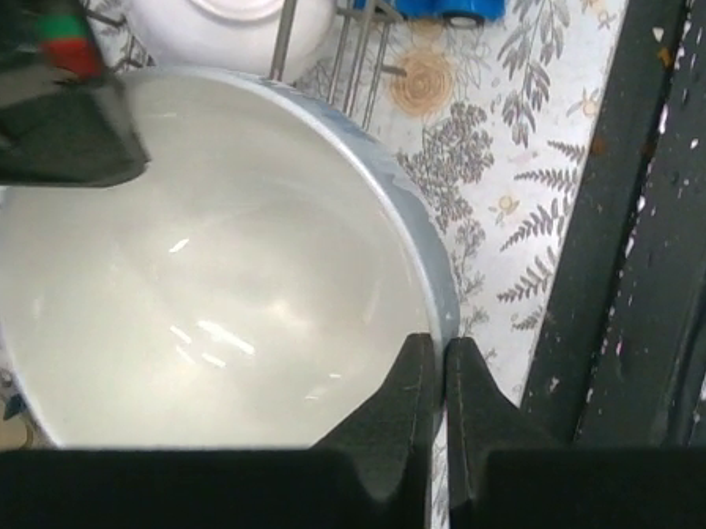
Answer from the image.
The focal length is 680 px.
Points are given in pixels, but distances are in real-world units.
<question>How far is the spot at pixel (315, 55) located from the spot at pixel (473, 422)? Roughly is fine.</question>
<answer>31cm.</answer>
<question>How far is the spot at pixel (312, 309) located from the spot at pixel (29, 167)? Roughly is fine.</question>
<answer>8cm.</answer>
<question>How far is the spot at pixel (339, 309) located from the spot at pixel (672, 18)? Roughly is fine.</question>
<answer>29cm.</answer>
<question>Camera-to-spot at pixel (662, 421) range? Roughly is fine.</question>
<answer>36cm.</answer>
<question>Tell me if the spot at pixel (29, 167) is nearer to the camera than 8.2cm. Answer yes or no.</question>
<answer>No.</answer>
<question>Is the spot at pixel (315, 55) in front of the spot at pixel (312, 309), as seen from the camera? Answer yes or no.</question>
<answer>No.</answer>
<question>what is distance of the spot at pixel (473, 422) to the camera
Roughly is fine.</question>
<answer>9cm.</answer>
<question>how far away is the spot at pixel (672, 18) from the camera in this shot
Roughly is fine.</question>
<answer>36cm.</answer>
